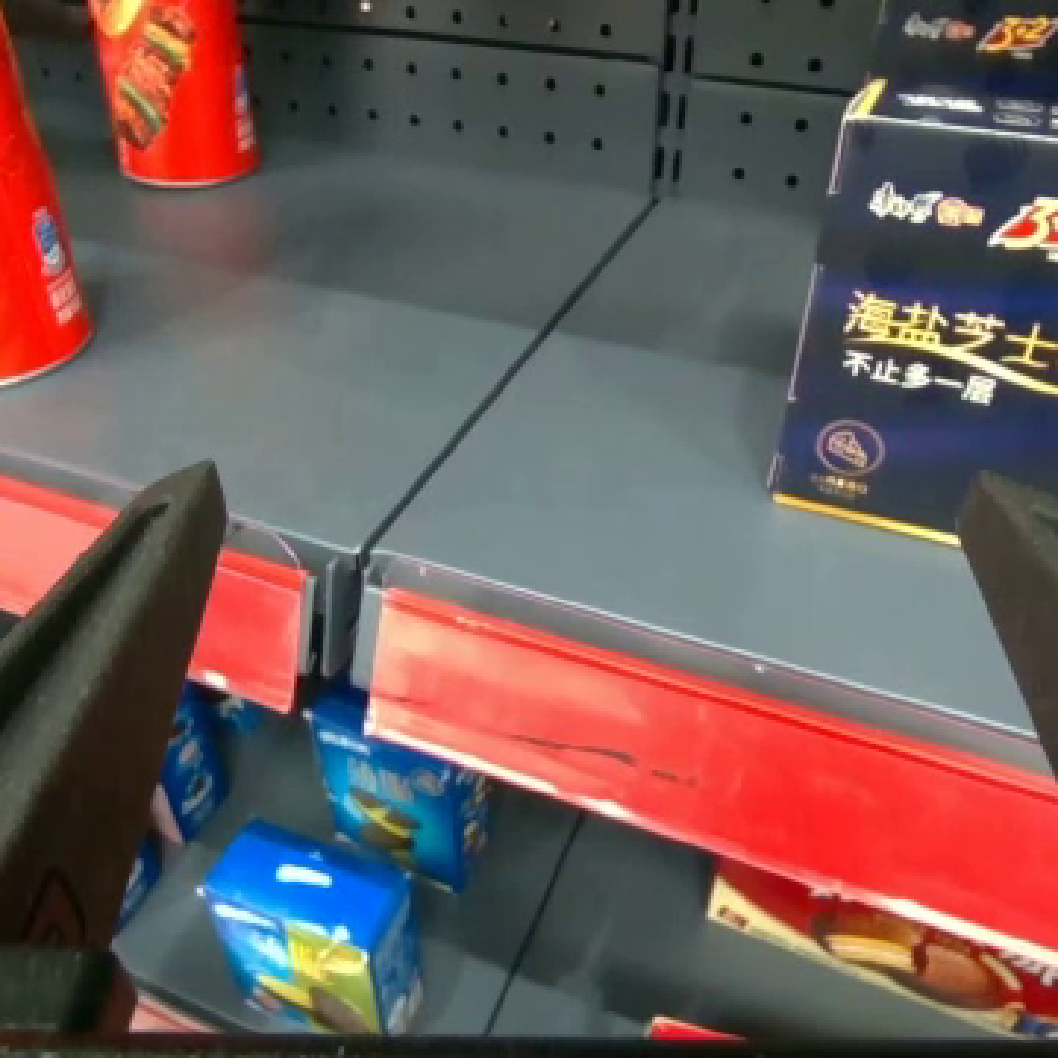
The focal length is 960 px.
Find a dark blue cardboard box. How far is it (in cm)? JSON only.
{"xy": [310, 906], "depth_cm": 51.3}
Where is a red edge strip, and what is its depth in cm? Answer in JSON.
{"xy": [839, 803], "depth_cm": 22.1}
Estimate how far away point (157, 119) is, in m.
0.458
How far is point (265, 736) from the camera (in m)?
0.678
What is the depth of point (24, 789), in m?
0.073
